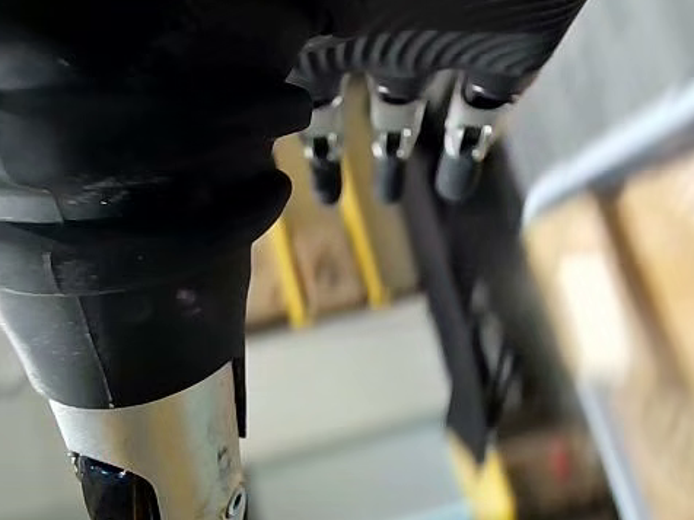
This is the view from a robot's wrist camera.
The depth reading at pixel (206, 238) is 6.1 centimetres.
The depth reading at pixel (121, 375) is 6.6 centimetres.
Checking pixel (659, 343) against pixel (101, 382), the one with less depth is pixel (101, 382).
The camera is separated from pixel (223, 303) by 7.1 centimetres.
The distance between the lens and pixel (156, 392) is 7.0 centimetres.
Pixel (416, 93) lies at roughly 12.5 centimetres from the camera.
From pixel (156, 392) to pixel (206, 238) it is 2.8 centimetres.
